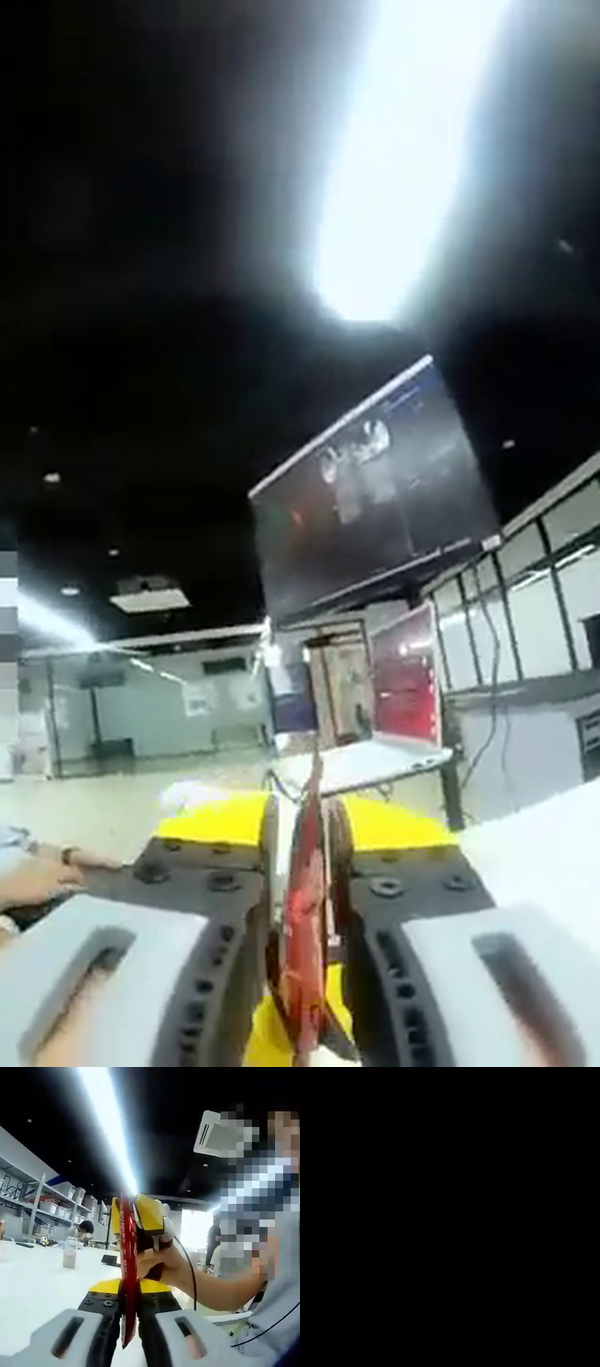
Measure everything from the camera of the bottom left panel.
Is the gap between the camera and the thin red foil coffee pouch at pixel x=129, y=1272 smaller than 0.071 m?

no

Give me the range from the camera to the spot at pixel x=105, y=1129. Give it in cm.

The camera is 183.9 cm from the spot at pixel x=105, y=1129.

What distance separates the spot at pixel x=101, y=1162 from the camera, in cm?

The spot at pixel x=101, y=1162 sits about 290.8 cm away.

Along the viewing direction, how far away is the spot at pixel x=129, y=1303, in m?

The camera is 0.083 m from the spot at pixel x=129, y=1303.

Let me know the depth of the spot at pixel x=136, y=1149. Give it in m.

Depth: 2.458 m.

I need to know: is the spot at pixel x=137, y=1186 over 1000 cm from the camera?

no

